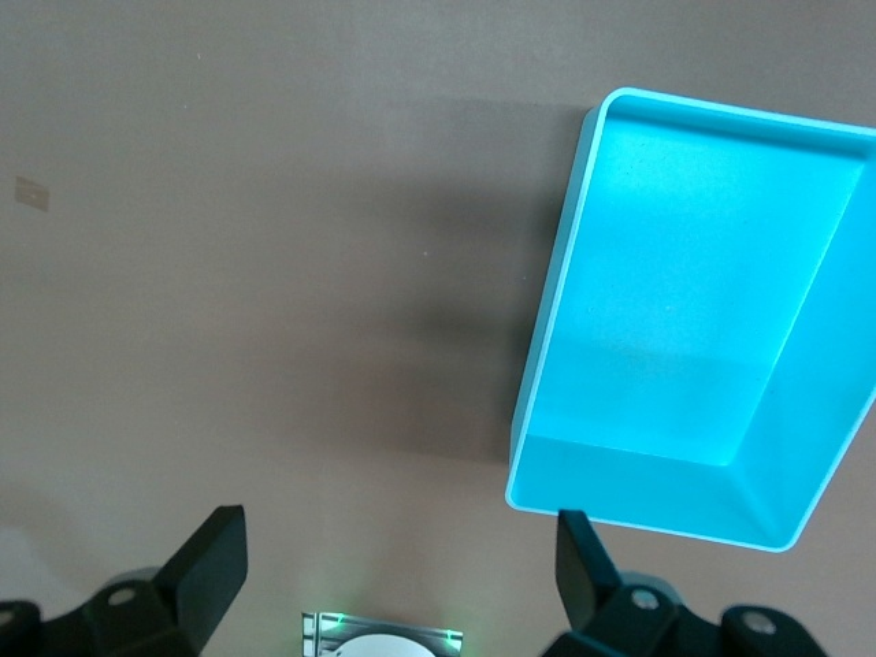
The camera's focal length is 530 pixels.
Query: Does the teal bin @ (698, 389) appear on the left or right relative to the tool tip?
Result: Right
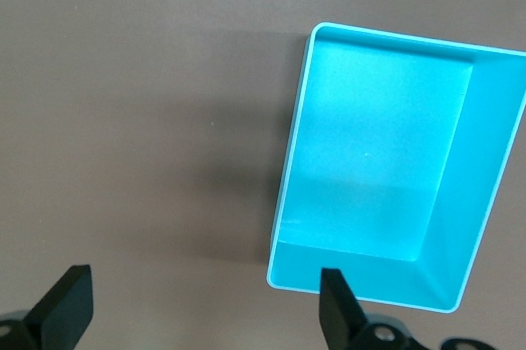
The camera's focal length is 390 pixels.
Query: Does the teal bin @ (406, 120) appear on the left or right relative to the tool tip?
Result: Right
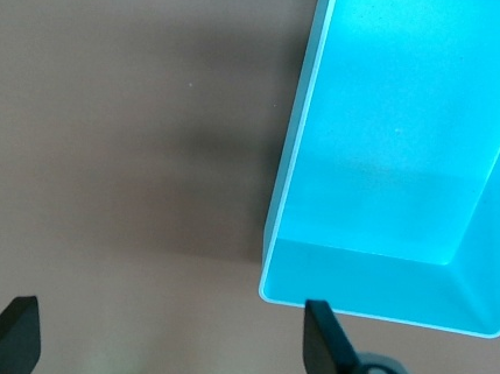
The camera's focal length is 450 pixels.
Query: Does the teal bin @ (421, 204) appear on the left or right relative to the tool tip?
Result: Right
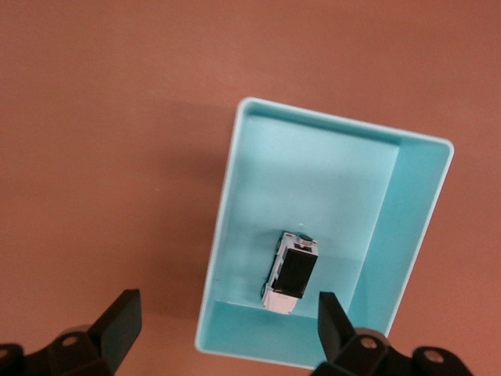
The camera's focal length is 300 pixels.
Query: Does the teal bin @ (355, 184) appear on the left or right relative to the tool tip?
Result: Right
